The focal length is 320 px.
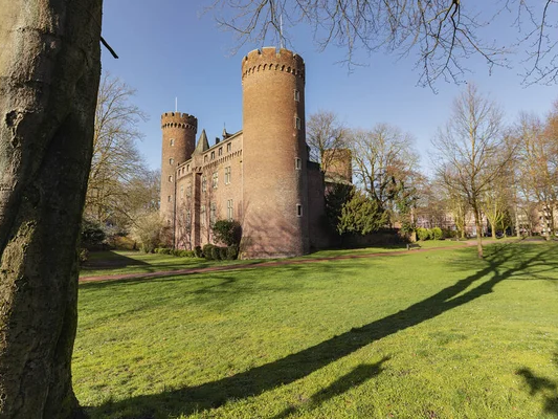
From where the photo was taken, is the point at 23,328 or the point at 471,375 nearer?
the point at 23,328

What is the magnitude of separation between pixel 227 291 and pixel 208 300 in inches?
55.0

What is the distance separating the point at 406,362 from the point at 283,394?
6.04 ft

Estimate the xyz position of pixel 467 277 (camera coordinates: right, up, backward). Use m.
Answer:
(8.23, -2.94, -13.70)

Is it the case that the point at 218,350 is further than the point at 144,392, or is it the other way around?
the point at 218,350

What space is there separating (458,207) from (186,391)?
169ft

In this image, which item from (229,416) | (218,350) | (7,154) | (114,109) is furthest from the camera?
(114,109)

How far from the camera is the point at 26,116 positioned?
1.78 meters

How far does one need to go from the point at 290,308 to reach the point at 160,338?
3.54 meters

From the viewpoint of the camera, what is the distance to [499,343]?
480 centimetres

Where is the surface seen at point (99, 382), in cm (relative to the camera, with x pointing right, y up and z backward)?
(-225, -218, -413)

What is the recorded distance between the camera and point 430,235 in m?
43.9

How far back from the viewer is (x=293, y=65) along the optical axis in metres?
26.7

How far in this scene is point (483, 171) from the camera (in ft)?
69.8

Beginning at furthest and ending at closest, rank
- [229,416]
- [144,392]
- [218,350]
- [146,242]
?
[146,242]
[218,350]
[144,392]
[229,416]

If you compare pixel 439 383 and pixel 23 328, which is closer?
pixel 23 328

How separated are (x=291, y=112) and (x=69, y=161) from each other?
25.8 m

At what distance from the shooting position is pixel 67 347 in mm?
2250

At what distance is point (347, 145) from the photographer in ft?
139

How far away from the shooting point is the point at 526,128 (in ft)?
106

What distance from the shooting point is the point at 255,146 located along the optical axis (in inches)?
1037

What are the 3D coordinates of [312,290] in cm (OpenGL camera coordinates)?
(119, -285, -1125)

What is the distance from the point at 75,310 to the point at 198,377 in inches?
94.5
